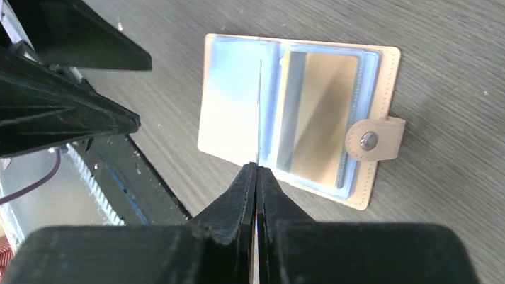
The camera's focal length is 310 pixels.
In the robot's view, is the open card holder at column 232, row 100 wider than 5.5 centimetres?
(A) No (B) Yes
B

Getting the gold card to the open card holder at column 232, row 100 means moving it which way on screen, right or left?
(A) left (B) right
A

